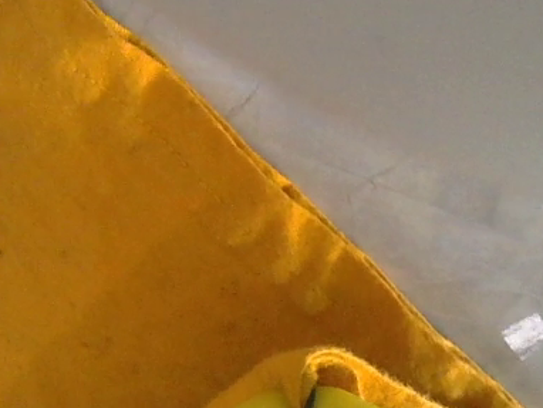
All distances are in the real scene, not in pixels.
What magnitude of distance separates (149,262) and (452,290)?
2.94 inches

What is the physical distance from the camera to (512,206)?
12.0 centimetres

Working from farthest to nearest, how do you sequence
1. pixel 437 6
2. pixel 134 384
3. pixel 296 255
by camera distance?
pixel 134 384 > pixel 296 255 > pixel 437 6

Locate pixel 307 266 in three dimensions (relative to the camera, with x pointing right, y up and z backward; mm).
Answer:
(9, -15, -132)

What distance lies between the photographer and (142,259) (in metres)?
0.143

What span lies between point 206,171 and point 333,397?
0.214 feet

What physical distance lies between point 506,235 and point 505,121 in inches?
1.02

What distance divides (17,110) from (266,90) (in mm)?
61

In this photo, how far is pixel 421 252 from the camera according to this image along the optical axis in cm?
12.8

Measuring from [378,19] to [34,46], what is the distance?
0.078m

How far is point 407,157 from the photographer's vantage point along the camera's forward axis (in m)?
0.121

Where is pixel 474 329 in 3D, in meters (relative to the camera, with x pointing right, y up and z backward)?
(0.049, -0.030, -0.133)

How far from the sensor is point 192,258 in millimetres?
140

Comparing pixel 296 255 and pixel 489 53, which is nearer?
pixel 489 53

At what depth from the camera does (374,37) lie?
0.113m

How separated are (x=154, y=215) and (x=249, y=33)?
50 mm

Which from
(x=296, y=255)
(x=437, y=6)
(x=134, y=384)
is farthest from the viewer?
(x=134, y=384)

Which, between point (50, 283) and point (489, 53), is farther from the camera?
point (50, 283)

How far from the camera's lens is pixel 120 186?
0.453ft

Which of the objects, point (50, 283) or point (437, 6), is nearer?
point (437, 6)

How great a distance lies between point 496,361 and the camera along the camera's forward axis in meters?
0.135

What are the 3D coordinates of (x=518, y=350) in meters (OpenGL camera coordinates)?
(0.060, -0.036, -0.132)

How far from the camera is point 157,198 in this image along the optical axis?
0.450 feet
